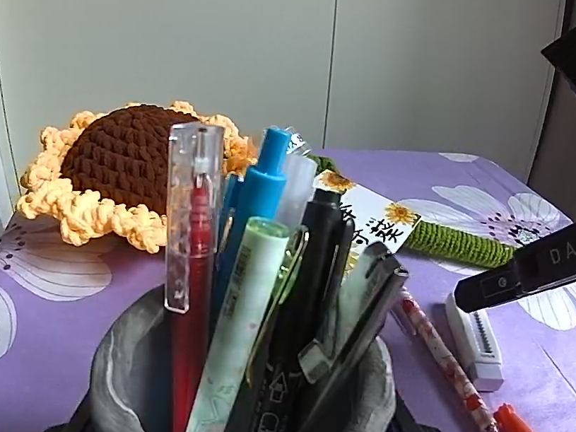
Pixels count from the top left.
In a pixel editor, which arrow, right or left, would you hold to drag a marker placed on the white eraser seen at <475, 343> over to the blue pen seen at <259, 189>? left
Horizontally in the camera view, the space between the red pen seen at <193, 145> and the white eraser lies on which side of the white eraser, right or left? left
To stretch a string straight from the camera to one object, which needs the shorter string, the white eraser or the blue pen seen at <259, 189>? the blue pen
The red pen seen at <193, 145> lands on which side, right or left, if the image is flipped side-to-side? right
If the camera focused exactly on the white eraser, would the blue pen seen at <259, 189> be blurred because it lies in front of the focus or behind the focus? in front of the focus
